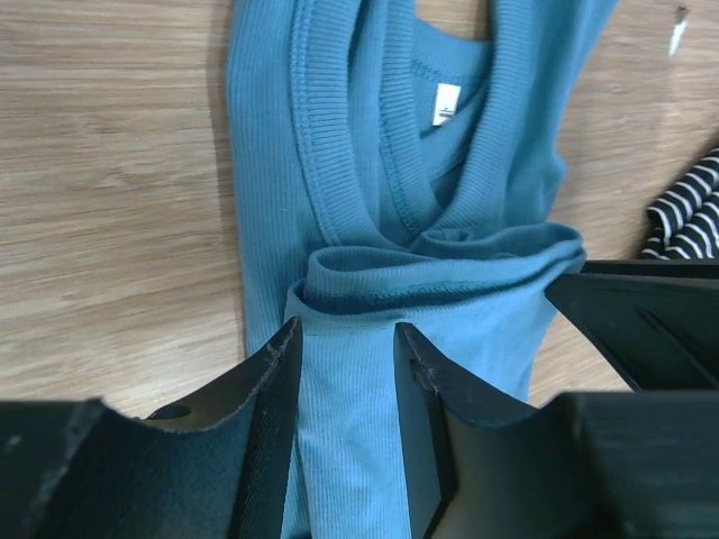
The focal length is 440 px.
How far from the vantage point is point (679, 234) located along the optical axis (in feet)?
0.908

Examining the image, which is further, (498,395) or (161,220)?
(161,220)

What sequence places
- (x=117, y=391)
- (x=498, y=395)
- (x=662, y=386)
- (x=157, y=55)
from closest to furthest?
(x=498, y=395) → (x=157, y=55) → (x=117, y=391) → (x=662, y=386)

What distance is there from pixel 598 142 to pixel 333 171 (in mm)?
173

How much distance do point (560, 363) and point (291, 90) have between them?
245 mm

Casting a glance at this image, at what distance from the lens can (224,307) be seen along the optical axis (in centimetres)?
16.2

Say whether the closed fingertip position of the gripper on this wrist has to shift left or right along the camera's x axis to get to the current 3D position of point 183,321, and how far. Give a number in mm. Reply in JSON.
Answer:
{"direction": "left", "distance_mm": 59}

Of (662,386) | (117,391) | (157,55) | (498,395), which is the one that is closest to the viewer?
(498,395)

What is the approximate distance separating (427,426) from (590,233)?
22.6 cm

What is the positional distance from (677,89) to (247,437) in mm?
315

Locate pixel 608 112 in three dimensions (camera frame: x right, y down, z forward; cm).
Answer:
(13.4, -8.6, 23.6)

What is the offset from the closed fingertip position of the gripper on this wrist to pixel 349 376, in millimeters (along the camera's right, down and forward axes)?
(-1, 22, 19)

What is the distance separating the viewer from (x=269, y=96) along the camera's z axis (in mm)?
132

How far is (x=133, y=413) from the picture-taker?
15.7 cm

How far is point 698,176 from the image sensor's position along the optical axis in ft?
0.929

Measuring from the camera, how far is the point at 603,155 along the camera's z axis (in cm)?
24.5

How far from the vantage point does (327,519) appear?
7.14 inches

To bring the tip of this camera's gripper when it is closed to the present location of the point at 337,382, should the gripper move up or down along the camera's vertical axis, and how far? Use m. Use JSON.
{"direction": "down", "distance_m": 0.024}

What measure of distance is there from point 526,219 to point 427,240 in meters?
0.060

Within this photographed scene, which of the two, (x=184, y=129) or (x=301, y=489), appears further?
(x=301, y=489)

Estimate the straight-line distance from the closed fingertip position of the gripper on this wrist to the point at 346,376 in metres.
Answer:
0.029

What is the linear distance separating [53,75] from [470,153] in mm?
141

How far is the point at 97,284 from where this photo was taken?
0.453 feet

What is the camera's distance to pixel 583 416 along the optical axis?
34mm

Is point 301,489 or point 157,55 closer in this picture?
point 157,55

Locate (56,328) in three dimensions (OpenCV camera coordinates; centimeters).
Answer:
(-9.5, 1.8, 13.6)

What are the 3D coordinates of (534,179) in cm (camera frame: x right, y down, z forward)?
(7.7, -4.1, 19.6)
